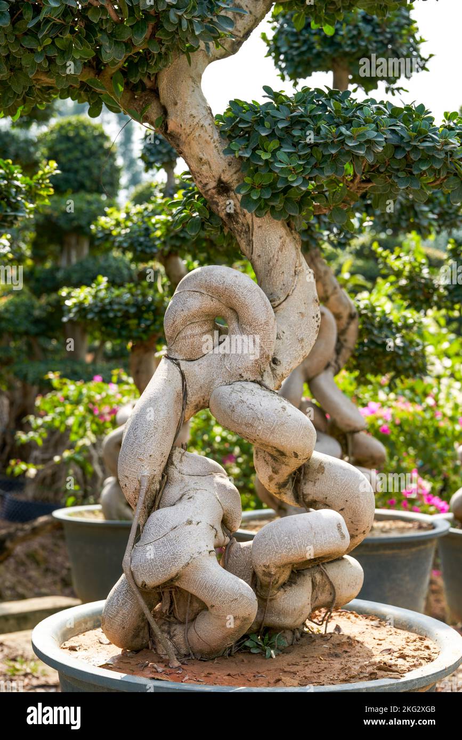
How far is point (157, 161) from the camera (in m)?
4.316
